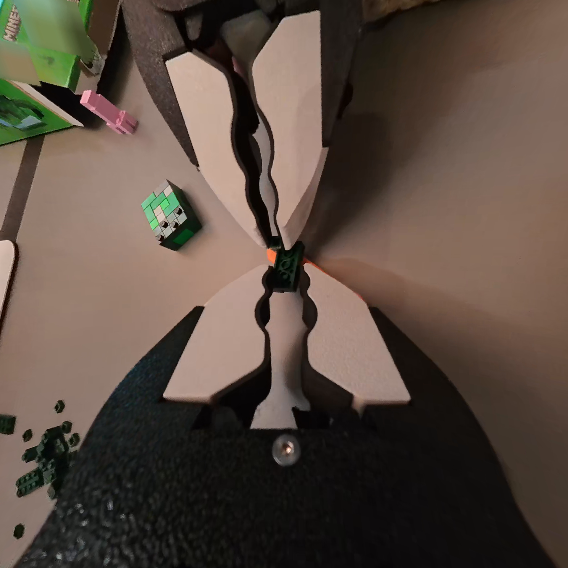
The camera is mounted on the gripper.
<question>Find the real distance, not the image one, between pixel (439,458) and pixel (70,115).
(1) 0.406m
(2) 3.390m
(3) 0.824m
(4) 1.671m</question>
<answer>1</answer>
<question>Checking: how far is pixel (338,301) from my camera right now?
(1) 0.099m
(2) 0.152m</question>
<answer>1</answer>
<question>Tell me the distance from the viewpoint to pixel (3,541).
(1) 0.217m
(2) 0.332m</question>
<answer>1</answer>
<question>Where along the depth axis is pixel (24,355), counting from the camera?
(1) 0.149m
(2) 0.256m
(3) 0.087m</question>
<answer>2</answer>
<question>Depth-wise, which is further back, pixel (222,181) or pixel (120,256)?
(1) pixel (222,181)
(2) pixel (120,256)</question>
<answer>2</answer>
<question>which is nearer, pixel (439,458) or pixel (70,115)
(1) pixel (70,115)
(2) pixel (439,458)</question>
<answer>2</answer>
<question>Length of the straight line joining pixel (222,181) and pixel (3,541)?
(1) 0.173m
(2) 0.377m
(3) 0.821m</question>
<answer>2</answer>
